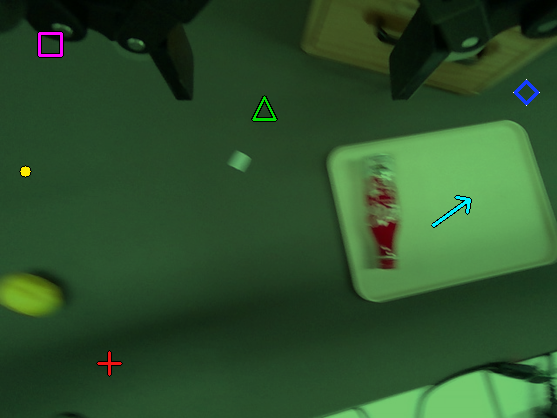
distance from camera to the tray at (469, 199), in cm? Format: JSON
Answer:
{"answer_cm": 59.2}
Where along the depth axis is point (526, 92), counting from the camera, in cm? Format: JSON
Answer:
{"answer_cm": 62.6}
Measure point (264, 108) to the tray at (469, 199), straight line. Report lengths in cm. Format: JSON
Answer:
{"answer_cm": 39.9}
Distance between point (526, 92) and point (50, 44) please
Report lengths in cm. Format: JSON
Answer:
{"answer_cm": 87.0}
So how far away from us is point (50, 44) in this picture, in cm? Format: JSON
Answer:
{"answer_cm": 57.9}
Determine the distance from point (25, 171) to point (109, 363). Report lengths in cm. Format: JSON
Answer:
{"answer_cm": 34.0}
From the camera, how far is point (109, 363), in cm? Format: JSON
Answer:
{"answer_cm": 52.0}
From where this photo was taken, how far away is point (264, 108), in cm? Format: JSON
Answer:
{"answer_cm": 59.0}
